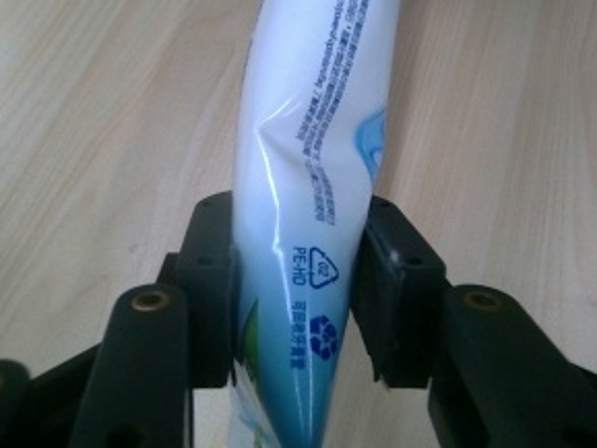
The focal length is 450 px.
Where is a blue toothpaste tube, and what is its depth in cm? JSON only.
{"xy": [325, 38], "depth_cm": 8.3}
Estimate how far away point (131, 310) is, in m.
0.069
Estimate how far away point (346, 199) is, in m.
0.083
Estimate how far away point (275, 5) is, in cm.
8.7
